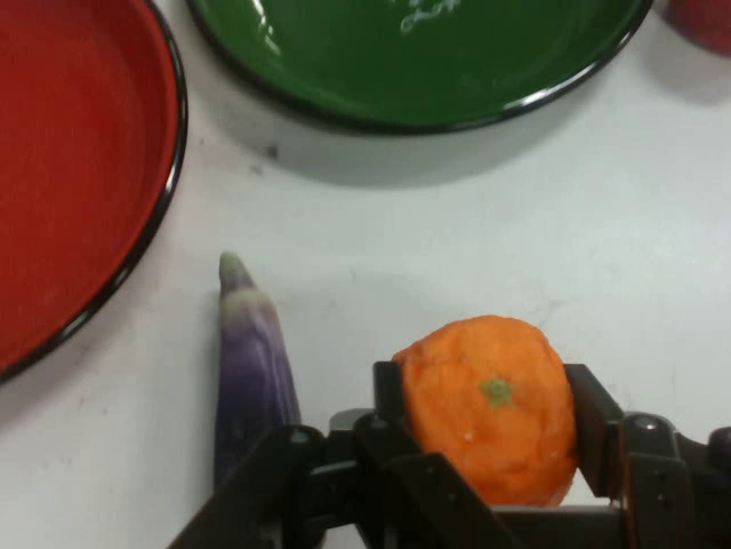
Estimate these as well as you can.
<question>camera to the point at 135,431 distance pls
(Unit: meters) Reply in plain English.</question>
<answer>The distance from the camera to the point at 135,431 is 0.264 metres.</answer>
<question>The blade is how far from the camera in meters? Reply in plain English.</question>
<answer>I can't tell, because I don't see any blade.</answer>
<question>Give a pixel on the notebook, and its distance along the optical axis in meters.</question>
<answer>This photo doesn't show any notebook.</answer>
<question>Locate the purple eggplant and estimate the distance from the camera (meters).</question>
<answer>249,366, 0.231 metres</answer>
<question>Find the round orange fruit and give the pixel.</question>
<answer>490,406</answer>
